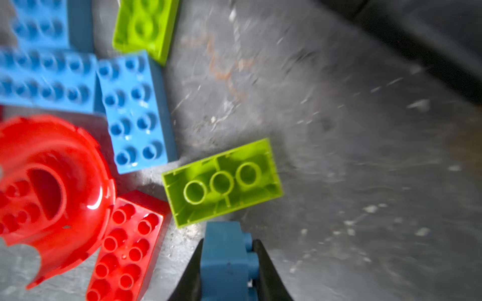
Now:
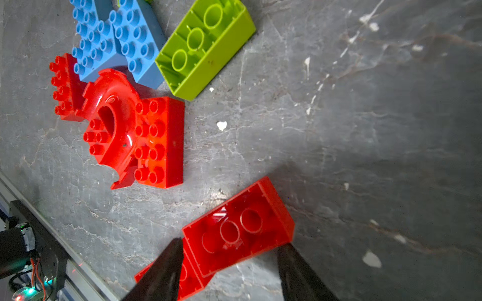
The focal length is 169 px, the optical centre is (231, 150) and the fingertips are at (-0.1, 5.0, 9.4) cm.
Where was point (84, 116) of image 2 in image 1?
out of view
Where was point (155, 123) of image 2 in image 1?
[139, 245]
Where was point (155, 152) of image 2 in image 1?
[129, 278]
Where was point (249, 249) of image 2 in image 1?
out of view
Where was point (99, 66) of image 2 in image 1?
[50, 109]
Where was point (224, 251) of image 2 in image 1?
out of view
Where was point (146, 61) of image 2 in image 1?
[145, 159]
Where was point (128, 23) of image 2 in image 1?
[128, 91]
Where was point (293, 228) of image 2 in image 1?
out of view
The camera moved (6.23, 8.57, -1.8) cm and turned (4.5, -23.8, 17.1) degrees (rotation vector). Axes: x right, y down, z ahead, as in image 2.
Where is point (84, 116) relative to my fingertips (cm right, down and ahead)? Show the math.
Same point in image 1: out of view, so can't triangulate
Depth by eye ≈ 18.4 cm
Right of the camera ≈ -16.1 cm
Down from the camera ≈ -3.5 cm
From the fingertips = (right, down, depth) − fingertips = (-16.1, -3.5, 18.4) − (-0.1, 5.0, 9.4) = (-16.0, -8.5, 9.0) cm
Would the fingertips close on that exact spot? no
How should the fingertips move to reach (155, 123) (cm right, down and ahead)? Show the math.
Same point in image 1: (139, 245)
Lens distortion: small
Corrected for the turn = (139, 245) rotated by (-4.5, 23.8, -17.1) degrees = (245, 265)
Disparity in y = 265 − 123 = 142 px
Pixels from centre = 265 − 150 = 115 px
Depth = (focal length × move down − pixels from centre × move ahead) / disparity = (169 × 8.57 − 115 × (-1.8)) / 142 = (1448.33 − (-207)) / 142 = 1655.33 / 142 = 11.7 cm
Right of the camera ≈ -5.3 cm
Down from the camera ≈ -1.7 cm
From the fingertips = (right, down, depth) − fingertips = (-5.3, -1.7, 11.7) − (-0.1, 5.0, 9.4) = (-5.2, -6.7, 2.3) cm
Would the fingertips close on that exact spot? no
